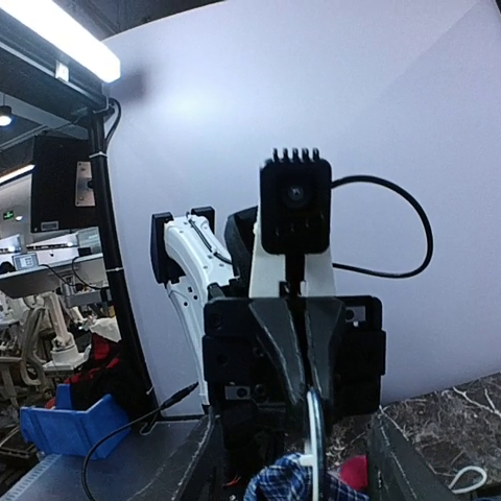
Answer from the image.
* **offset from gripper axis to the cloth at 285,480:** 0.4 cm to the left; 2.3 cm down
* **sensor-to-cloth at 285,480 distance:** 10.0 cm
